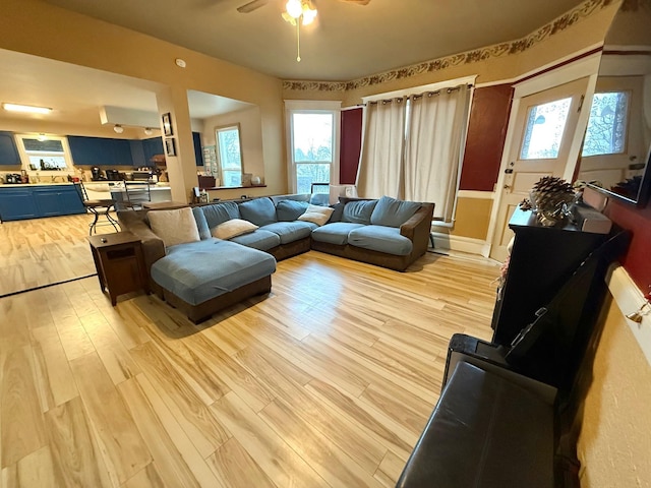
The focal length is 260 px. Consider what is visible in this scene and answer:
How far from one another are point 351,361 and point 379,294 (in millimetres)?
986

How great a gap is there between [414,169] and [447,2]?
2.00m

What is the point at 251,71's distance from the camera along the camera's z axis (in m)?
3.95

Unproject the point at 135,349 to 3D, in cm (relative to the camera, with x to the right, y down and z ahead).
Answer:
(-133, 74, 179)

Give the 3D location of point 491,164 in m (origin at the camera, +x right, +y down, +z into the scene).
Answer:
(2.21, -1.06, 3.40)

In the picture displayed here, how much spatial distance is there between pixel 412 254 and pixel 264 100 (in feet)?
11.2

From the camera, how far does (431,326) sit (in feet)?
6.71

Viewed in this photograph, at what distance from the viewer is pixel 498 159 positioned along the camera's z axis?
3.32 meters

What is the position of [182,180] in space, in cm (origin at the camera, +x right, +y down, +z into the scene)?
(-196, -87, 351)

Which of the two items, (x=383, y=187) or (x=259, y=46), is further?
(x=383, y=187)

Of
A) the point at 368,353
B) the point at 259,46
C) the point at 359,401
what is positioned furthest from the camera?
the point at 259,46

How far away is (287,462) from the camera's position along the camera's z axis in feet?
3.66

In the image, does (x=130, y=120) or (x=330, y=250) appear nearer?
(x=330, y=250)

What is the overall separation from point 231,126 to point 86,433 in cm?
511

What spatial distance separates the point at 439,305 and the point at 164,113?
4104 mm

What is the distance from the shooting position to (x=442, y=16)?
2.51 metres

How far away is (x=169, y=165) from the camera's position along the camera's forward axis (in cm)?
367

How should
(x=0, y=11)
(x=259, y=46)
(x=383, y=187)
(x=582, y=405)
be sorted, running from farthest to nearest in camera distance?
(x=383, y=187), (x=259, y=46), (x=0, y=11), (x=582, y=405)

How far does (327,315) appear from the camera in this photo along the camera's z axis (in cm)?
220

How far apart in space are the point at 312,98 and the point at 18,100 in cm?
488

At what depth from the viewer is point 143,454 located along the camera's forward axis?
114cm

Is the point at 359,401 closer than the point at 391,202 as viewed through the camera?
Yes

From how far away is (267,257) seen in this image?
2438mm
